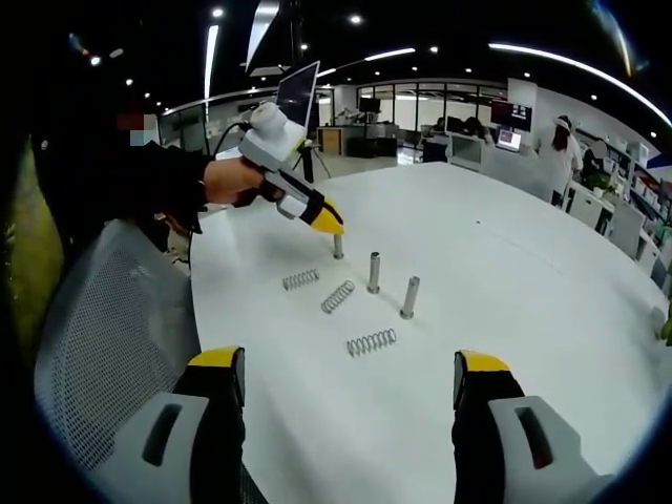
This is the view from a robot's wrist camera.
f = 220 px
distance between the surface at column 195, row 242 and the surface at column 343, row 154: 466.4 cm
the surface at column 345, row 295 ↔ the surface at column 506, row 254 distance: 33.1 cm
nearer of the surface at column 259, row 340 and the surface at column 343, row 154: the surface at column 259, row 340
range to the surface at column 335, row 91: 508.2 cm
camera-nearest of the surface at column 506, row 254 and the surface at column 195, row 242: the surface at column 506, row 254
